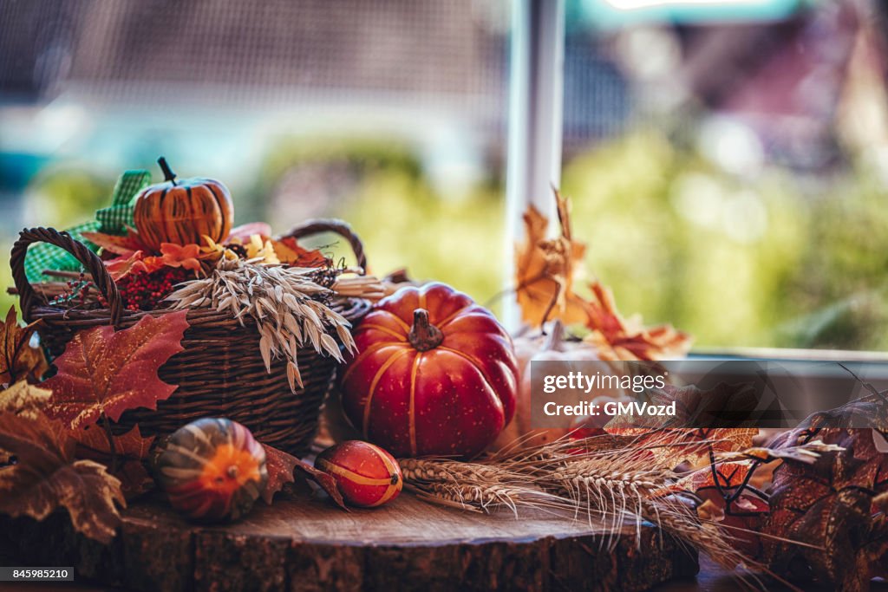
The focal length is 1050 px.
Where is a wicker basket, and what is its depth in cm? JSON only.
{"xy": [205, 356], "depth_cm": 88.5}
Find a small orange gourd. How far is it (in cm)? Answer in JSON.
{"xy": [212, 470], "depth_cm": 79.4}
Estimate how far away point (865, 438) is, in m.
0.84
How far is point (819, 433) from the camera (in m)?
0.87
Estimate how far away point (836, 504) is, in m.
0.82
